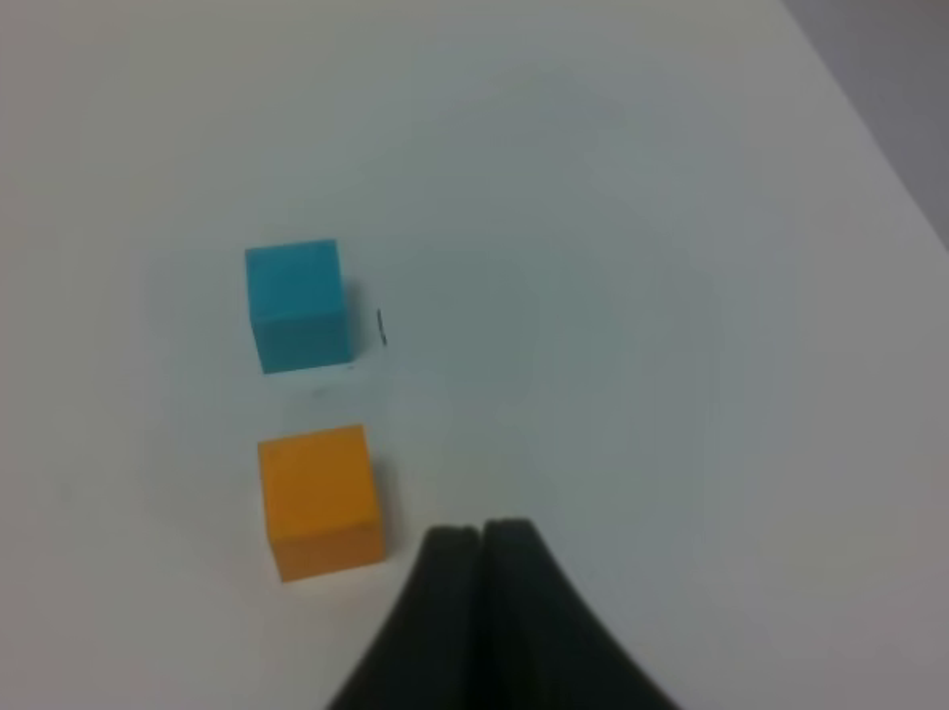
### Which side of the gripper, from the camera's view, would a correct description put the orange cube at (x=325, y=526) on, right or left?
left

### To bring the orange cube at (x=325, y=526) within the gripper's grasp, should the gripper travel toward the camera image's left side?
yes

